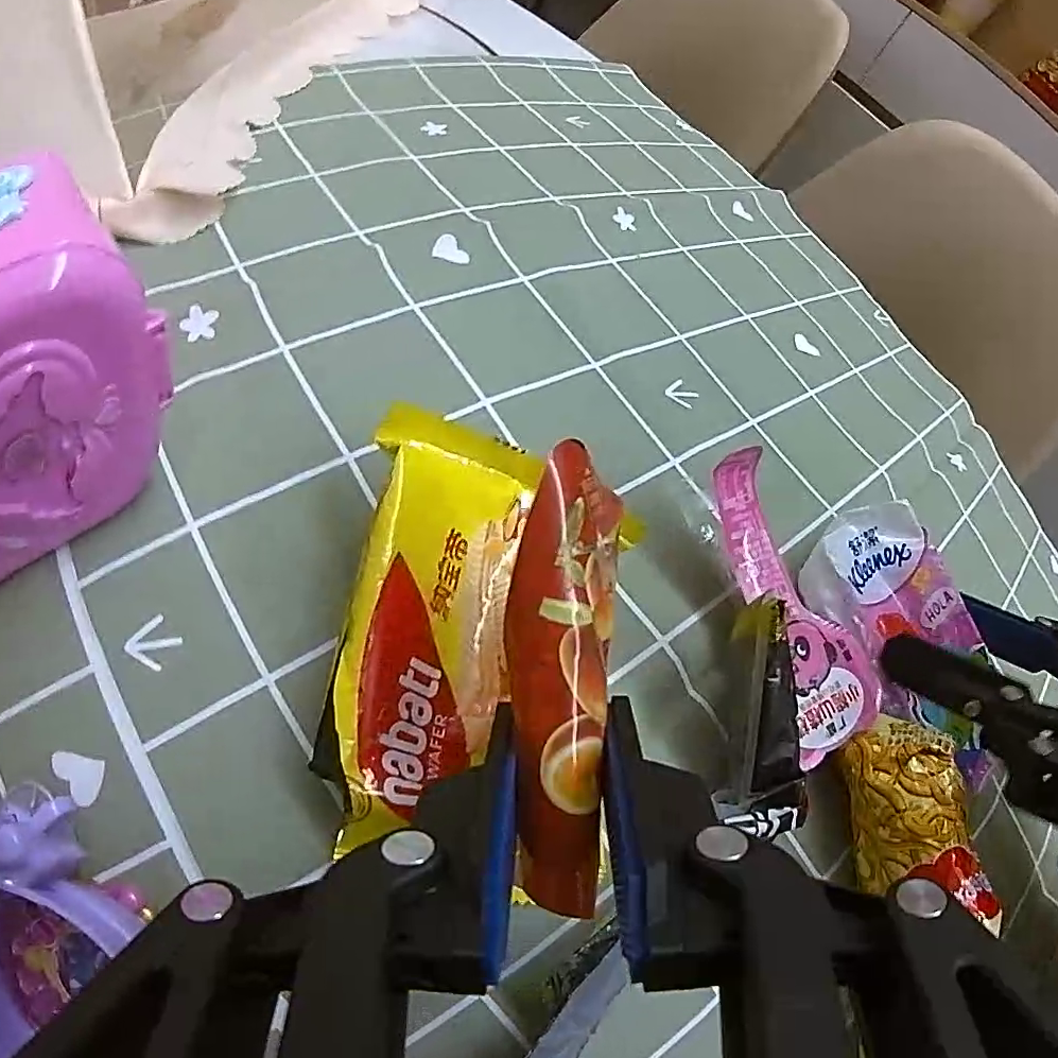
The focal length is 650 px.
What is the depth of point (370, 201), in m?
0.23
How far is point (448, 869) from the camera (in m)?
0.08
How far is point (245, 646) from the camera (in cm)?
15.0
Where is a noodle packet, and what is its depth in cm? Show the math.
Position in the image: (560, 606)
Endpoints: (508, 673), (606, 680)
Apparent size = √((606 − 508)² + (680 − 673)²) = 98 px
Physical size ≈ 1.7 cm
Depth = focal length × physical size ÷ apparent size = 650 × 1.7 ÷ 98 = 11.3 cm
